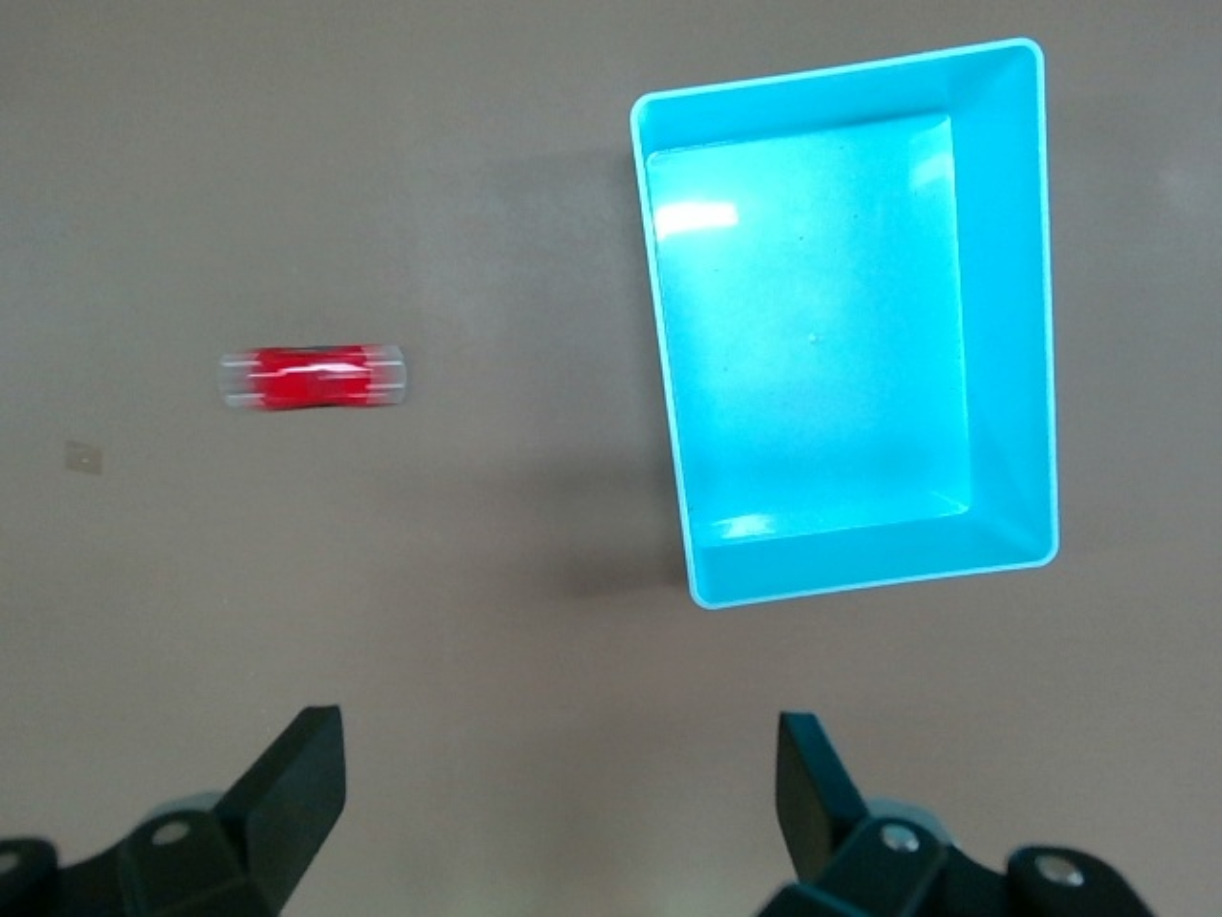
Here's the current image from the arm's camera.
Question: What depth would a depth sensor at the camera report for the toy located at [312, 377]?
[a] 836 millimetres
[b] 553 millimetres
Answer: [b]

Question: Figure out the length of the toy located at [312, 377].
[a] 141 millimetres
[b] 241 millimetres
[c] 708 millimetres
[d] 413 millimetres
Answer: [a]

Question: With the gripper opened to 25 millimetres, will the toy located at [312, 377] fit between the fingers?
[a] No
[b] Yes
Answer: [a]

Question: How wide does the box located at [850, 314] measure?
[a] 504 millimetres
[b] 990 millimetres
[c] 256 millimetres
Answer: [c]

